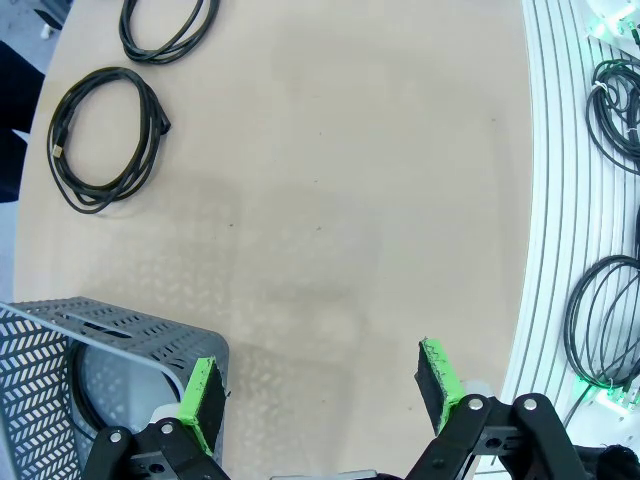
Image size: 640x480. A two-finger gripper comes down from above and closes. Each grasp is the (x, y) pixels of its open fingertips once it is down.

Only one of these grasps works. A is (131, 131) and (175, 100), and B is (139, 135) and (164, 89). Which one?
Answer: A

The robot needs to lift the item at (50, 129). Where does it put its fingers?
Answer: [[132, 127], [172, 97]]

